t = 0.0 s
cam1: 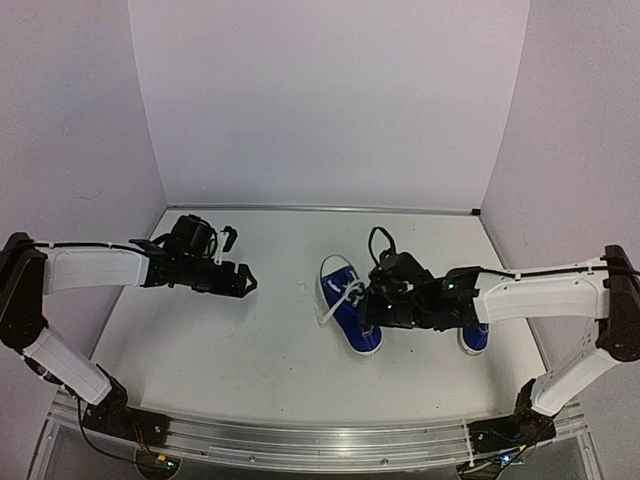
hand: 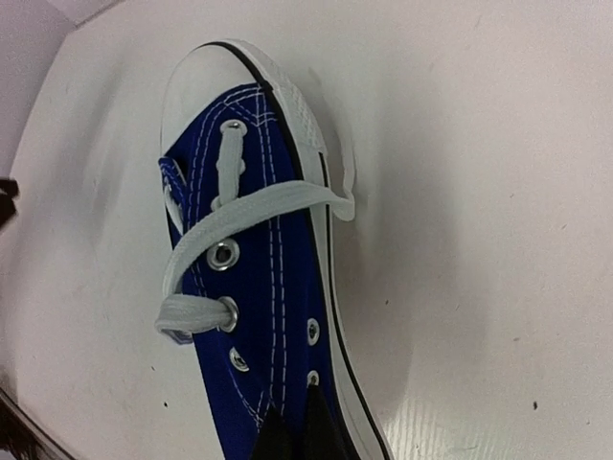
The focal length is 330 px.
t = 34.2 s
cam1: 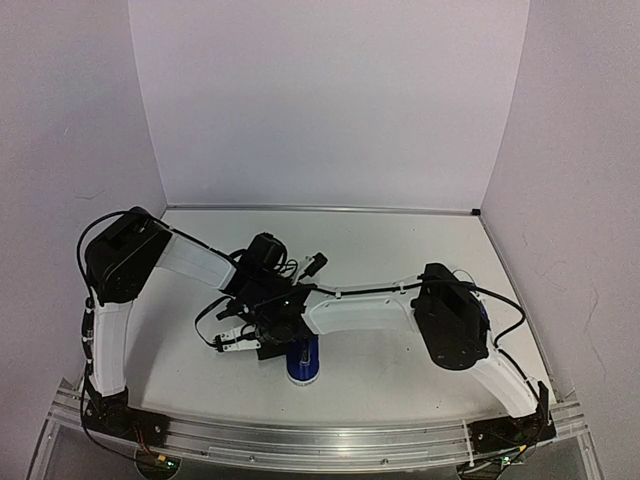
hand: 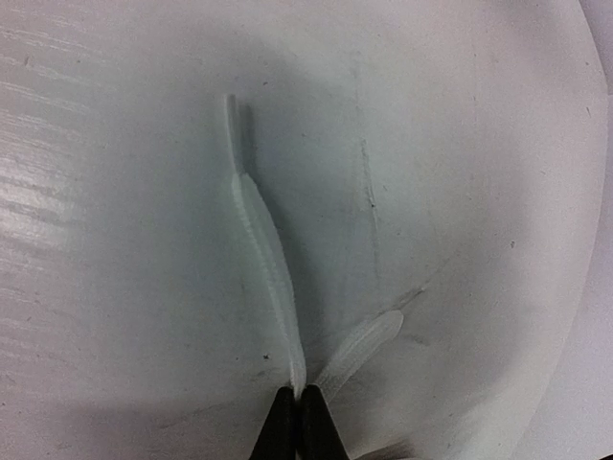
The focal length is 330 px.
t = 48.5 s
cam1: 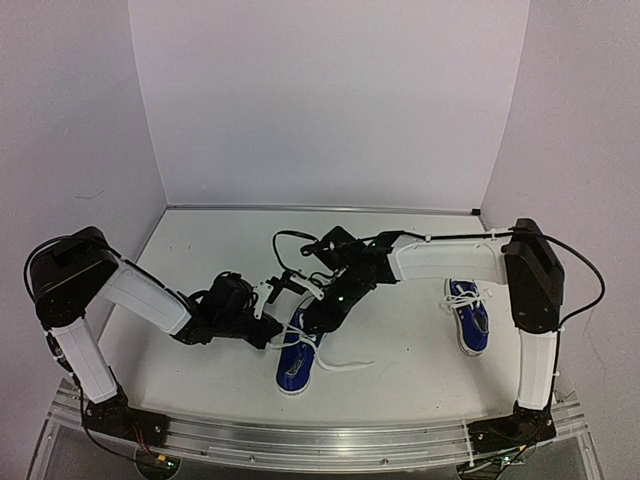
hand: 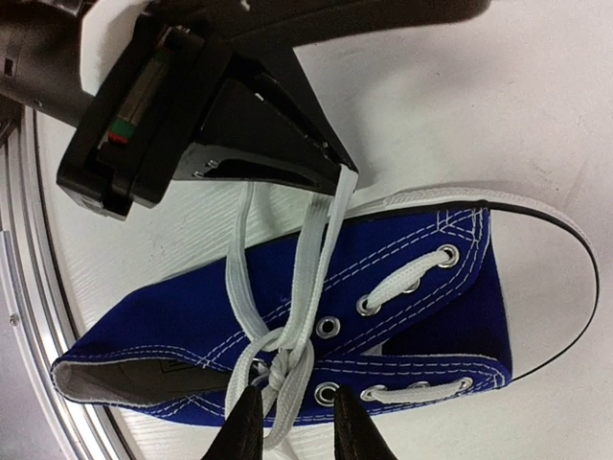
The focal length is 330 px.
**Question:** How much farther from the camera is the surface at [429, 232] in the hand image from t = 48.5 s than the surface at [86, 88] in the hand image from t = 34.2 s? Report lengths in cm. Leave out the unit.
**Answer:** 6.4

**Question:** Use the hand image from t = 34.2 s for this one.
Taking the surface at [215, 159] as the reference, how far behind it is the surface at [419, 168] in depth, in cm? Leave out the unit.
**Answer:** 3.5

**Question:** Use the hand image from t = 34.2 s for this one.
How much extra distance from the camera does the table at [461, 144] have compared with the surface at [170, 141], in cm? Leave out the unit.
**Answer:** 5.3

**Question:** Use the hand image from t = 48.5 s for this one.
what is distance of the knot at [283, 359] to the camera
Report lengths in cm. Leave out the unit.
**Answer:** 11.1

